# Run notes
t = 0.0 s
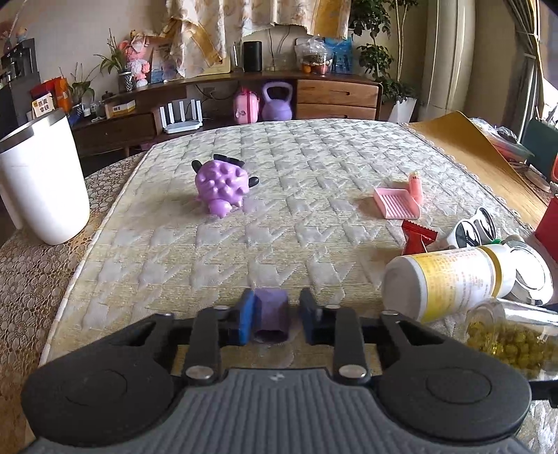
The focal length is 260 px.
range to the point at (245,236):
22.3 centimeters.
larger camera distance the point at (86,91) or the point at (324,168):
The point at (86,91).
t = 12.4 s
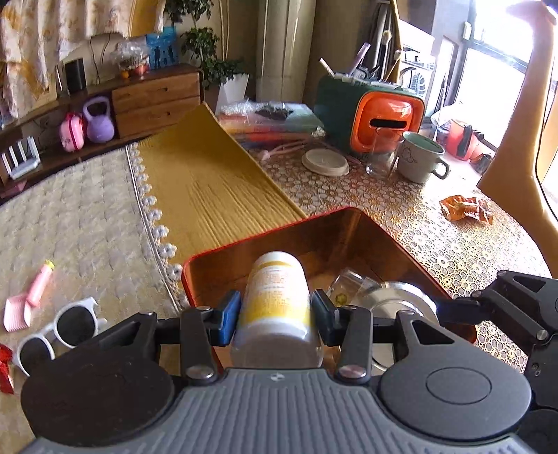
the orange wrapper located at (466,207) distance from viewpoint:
36.2 centimeters.
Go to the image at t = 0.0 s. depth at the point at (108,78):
131.6 centimeters.
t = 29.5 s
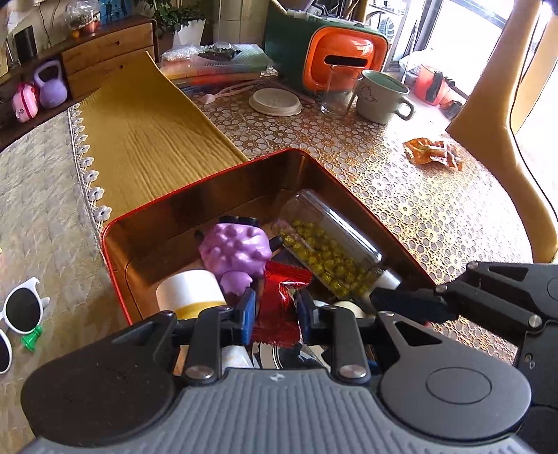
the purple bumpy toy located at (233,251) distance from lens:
17.0 centimeters.
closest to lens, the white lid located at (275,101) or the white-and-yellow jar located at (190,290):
The white-and-yellow jar.
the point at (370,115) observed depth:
39.2 centimeters.
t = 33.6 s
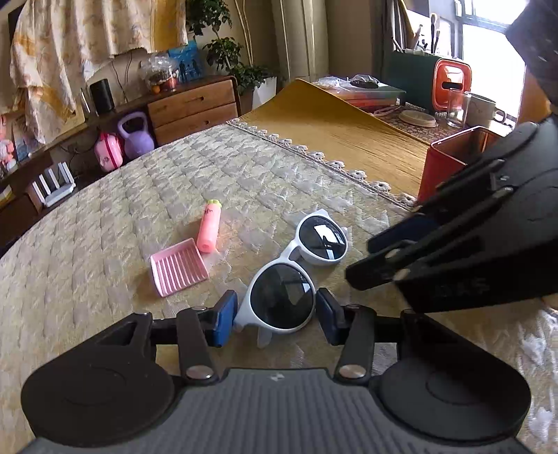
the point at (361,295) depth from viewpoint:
16.9 centimeters.
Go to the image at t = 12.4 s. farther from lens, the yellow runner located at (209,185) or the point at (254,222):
The yellow runner located at (209,185).
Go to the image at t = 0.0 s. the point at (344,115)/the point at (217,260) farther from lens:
The point at (344,115).
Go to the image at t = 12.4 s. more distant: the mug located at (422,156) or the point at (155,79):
The point at (155,79).
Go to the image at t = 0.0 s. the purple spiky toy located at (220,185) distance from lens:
22.5 centimeters.
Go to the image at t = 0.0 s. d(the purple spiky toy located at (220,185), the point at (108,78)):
188.6 centimeters.
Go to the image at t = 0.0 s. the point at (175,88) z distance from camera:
133.7 centimeters.
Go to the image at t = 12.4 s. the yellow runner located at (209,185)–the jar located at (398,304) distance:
30.8 centimeters.
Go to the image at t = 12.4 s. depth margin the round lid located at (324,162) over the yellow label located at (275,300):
31.6 centimeters.
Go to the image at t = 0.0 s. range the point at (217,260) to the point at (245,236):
3.5 centimeters.
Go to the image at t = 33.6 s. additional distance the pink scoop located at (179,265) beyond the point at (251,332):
4.6 centimeters.
